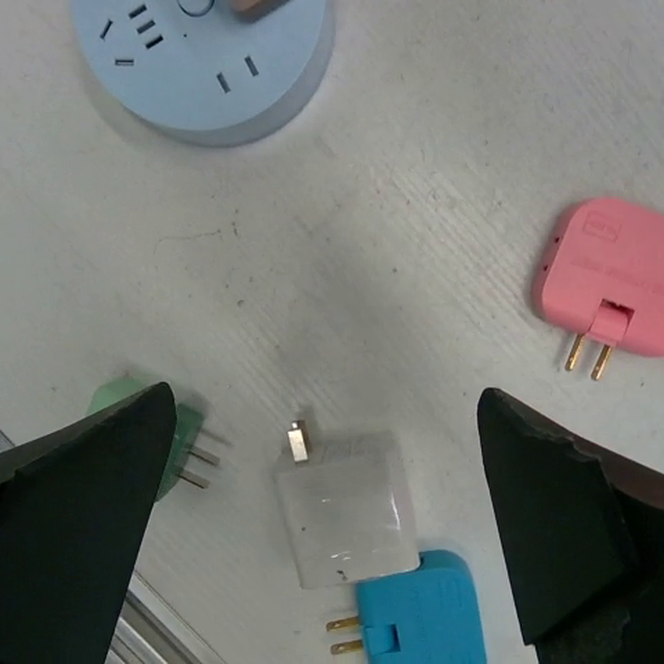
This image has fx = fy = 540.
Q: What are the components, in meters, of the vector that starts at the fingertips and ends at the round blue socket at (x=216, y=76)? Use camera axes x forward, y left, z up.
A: (0.060, 0.045, 0.119)
